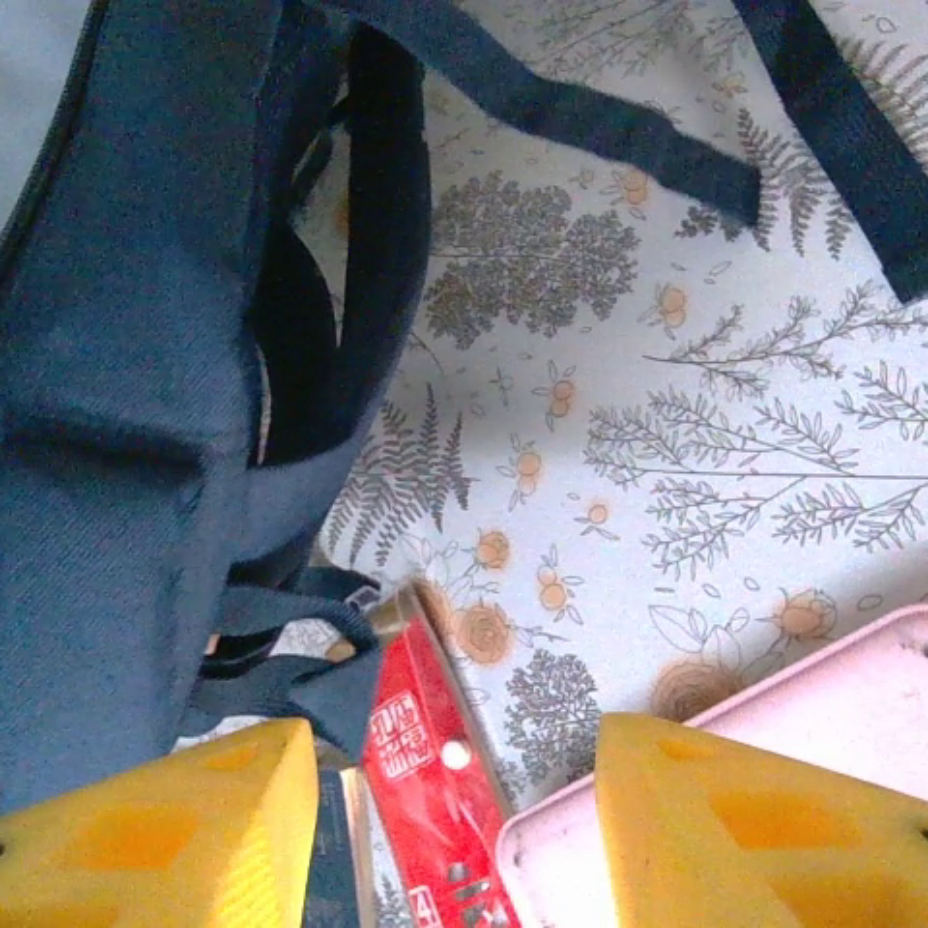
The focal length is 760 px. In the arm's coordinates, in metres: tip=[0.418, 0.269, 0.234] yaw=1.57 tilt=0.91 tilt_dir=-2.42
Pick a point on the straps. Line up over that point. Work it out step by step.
Straps: pixel (847, 136)
Going straight down, the gripper lands at: (843, 660)
Error right in the picture: about 0.018 m
Error up in the picture: about 0.185 m
Picture right, in the arm's axes = (cos(yaw), sin(yaw)) = (cos(1.57), sin(1.57)) = (0.001, 1.000)
Picture up, in the arm's axes = (-sin(yaw), cos(yaw)) = (-1.000, 0.001)
Move = error right * picture right + error up * picture up = 0.018 * (0.001, 1.000) + 0.185 * (-1.000, 0.001) = (-0.185, 0.018) m
New position = tip + move = (0.418, 0.269) + (-0.185, 0.018) = (0.233, 0.287) m
Distance to move = sqrt((-0.185)^2 + 0.018^2) = 0.186 m
Lined up to begin with (within 0.02 m)? 0.186 >= 0.02, so no
